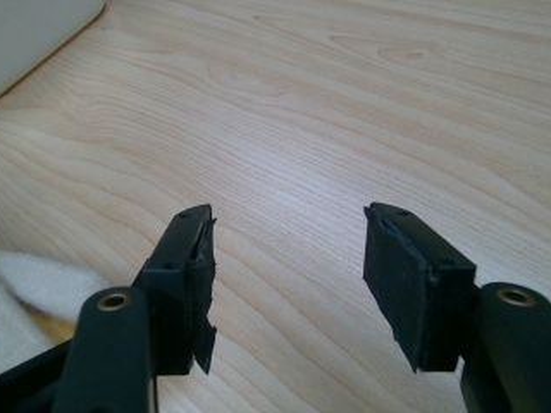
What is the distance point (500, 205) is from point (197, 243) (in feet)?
0.508

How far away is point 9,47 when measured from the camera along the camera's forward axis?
1.024 ft

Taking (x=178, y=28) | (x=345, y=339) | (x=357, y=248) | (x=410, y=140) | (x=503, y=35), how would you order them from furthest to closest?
(x=178, y=28) > (x=503, y=35) > (x=410, y=140) > (x=357, y=248) > (x=345, y=339)

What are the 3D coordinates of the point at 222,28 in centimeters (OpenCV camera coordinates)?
(-4.4, -14.7, 30.5)

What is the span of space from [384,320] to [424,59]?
168 millimetres

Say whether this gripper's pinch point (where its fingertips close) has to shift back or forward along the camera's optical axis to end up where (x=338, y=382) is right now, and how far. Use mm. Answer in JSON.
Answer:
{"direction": "forward", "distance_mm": 37}

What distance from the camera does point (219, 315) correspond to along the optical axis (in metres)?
0.173

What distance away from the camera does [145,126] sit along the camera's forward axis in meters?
0.258

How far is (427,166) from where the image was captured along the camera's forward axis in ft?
0.646

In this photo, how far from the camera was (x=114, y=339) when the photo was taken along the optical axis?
57mm

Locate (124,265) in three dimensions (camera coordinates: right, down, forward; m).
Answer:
(-0.082, 0.032, 0.198)

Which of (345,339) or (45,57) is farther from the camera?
(45,57)

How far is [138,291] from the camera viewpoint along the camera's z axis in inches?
2.71

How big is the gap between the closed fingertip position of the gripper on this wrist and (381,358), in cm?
7.6

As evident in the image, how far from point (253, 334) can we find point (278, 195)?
75mm

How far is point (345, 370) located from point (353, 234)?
0.062m

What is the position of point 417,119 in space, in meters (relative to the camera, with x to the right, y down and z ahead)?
(0.080, -0.049, 0.215)

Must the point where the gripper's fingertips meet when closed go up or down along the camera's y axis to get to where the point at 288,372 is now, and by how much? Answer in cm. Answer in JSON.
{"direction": "down", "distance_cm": 6.0}

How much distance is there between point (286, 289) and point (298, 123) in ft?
0.350

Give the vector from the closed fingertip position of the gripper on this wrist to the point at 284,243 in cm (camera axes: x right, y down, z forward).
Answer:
(0.1, 1.0, 7.5)

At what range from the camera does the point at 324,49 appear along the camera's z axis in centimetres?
26.4

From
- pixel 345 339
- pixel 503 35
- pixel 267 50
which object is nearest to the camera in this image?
pixel 345 339

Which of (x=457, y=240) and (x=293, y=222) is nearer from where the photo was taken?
(x=457, y=240)

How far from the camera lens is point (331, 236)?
185 millimetres

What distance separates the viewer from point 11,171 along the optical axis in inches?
10.33

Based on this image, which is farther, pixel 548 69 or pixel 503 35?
pixel 503 35

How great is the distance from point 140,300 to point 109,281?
0.145 meters
